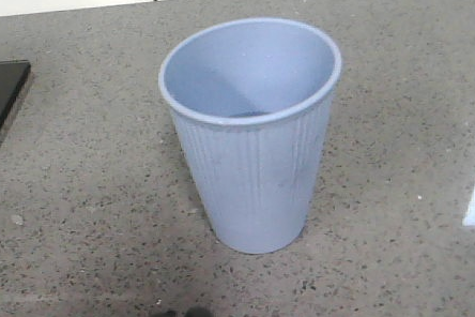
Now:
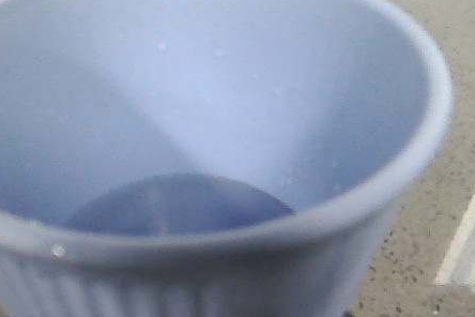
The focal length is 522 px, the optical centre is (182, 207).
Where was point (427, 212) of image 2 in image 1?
[397, 131]
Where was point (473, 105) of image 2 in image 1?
[447, 63]
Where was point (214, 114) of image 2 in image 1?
[264, 80]
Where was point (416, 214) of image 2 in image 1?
[391, 132]
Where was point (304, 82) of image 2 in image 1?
[301, 66]
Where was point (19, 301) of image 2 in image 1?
[199, 142]
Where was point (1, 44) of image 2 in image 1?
[180, 58]
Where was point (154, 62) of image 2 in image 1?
[237, 59]
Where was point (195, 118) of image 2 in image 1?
[255, 82]
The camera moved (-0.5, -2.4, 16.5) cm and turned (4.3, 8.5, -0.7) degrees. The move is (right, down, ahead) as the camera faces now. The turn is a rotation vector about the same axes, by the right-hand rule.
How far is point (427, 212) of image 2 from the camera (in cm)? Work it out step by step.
In image 1: (397, 131)
Lens distortion: small
With the camera's turn undone = (397, 131) rotated by (-4.3, -8.5, 0.7) degrees = (310, 175)
Shift in x = 310 - 427 = -117 px
Pixels from centre = 310 - 182 = 128 px
Depth = (focal length * move right - pixels from centre * move ahead) / shift = (522 * (-0.5) - 128 * 16.5) / (-117) = (-261 - 2112) / (-117) = -2373 / (-117) = 20.3 cm
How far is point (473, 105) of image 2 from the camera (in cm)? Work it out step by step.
In image 1: (447, 63)
Lens distortion: small
With the camera's turn undone = (447, 63) rotated by (-4.3, -8.5, 0.7) degrees = (354, 114)
Shift in x = 354 - 473 = -119 px
Pixels from centre = 354 - 182 = 172 px
Depth = (focal length * move right - pixels from centre * move ahead) / shift = (522 * (-0.5) - 172 * 16.5) / (-119) = (-261 - 2838) / (-119) = -3099 / (-119) = 26.0 cm
